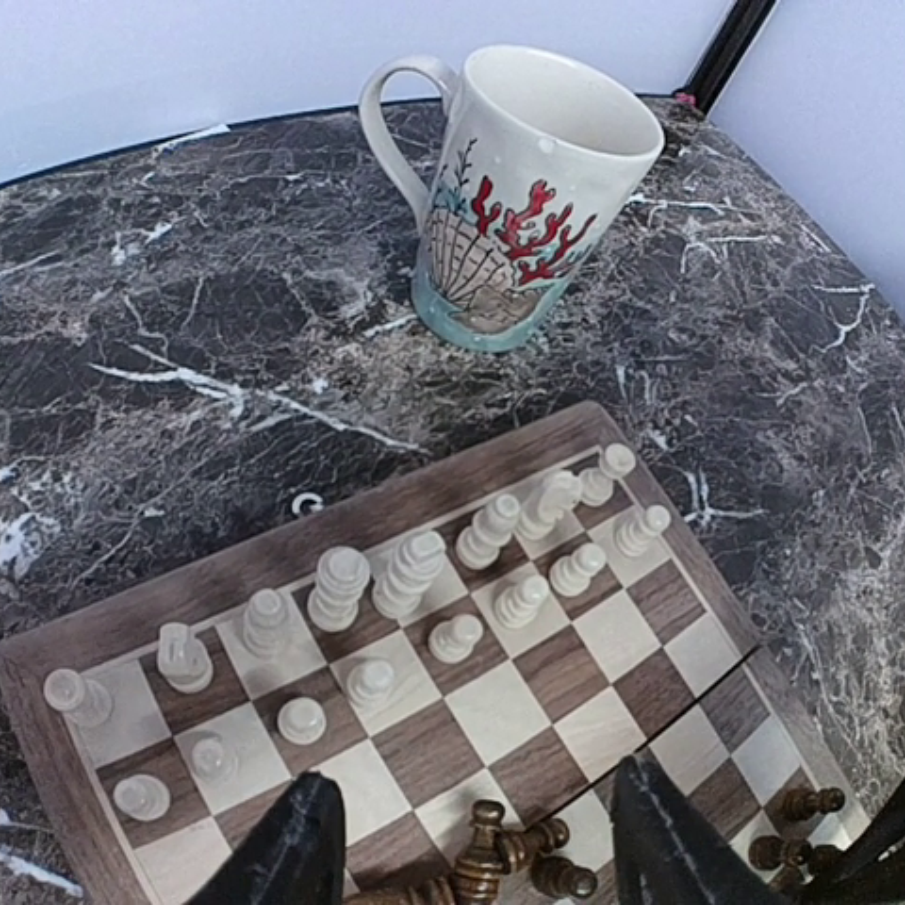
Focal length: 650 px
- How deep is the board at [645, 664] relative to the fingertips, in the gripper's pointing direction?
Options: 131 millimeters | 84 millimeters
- 131 millimeters
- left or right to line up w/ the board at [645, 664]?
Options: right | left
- right
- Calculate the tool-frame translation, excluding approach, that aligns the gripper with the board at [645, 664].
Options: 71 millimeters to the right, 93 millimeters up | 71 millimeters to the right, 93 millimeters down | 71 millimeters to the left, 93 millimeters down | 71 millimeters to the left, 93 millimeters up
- 71 millimeters to the right, 93 millimeters down
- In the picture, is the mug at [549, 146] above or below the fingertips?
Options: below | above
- above
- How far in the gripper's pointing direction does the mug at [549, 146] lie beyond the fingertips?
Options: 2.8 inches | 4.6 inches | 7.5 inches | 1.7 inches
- 7.5 inches
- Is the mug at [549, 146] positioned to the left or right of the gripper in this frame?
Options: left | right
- right
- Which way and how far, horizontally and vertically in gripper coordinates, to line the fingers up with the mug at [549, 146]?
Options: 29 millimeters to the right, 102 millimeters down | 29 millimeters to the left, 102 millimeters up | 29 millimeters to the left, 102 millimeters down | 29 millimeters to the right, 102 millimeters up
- 29 millimeters to the right, 102 millimeters up
